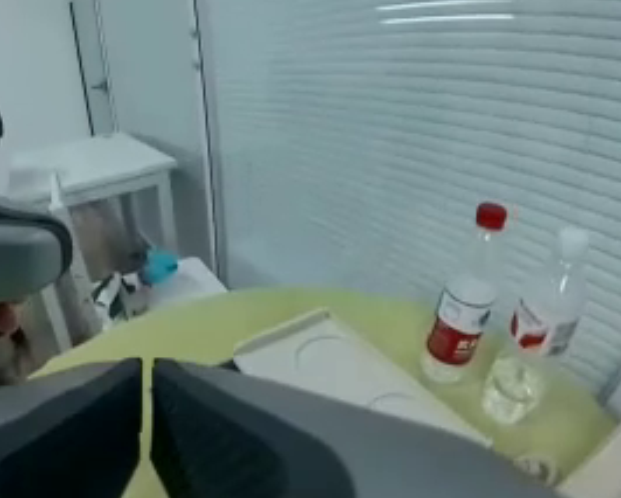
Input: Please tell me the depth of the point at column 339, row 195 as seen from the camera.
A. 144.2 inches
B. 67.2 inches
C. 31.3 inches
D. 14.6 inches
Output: C.
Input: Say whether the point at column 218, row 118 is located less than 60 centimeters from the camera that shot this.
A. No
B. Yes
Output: A.
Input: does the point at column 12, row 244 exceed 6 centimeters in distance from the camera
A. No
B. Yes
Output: B.
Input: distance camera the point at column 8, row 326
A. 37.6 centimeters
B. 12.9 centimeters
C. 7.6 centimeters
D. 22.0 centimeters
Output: B.
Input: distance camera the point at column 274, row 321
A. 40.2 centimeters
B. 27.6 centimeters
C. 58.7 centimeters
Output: C.
